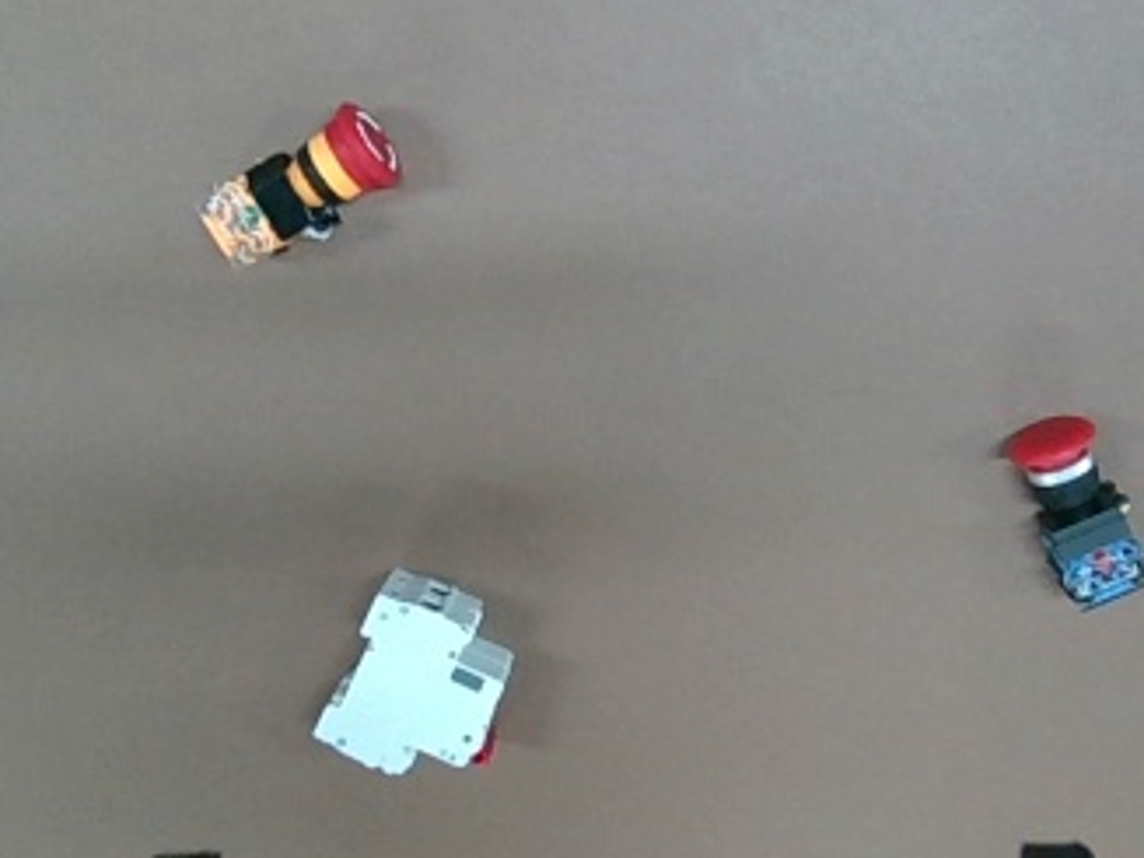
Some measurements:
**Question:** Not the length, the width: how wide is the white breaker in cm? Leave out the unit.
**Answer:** 6.1

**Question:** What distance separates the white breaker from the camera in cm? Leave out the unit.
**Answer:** 57.9

